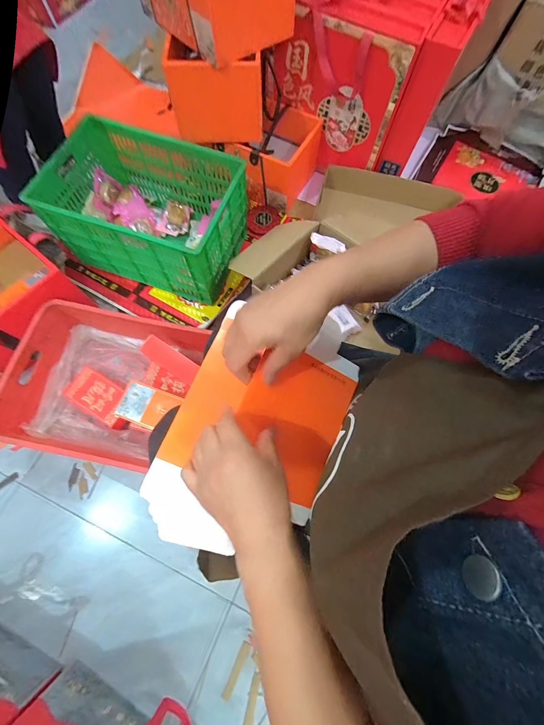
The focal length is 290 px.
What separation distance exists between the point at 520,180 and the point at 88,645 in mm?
2010

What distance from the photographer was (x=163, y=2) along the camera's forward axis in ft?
2.351

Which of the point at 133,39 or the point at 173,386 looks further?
the point at 133,39

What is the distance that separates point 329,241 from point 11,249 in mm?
931

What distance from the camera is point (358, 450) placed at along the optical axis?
217 millimetres

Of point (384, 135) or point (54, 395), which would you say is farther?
point (384, 135)

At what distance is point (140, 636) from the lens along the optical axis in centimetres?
65.9

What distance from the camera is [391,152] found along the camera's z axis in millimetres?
982

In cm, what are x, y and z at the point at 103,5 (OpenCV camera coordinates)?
(-74.5, -158.1, 128.6)

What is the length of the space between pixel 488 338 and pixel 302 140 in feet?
3.879

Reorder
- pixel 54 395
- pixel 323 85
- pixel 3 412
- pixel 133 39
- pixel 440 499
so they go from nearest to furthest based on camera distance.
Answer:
pixel 440 499 < pixel 3 412 < pixel 54 395 < pixel 323 85 < pixel 133 39

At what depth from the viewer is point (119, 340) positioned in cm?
85.7

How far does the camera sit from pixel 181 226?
1.004m

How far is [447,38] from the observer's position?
0.723 meters

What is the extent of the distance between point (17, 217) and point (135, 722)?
1323 mm

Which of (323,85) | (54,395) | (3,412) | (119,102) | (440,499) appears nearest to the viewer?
(440,499)

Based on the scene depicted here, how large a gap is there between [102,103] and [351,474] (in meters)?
1.772

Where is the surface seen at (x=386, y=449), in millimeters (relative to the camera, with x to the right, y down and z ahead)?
(75, 57, 190)

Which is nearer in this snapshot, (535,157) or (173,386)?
(173,386)

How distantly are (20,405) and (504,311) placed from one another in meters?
0.952

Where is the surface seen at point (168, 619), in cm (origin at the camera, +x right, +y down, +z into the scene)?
(-24.1, 59.9, 67.7)

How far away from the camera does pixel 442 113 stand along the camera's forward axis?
1161 millimetres

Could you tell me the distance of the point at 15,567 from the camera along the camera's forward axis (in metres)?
0.678
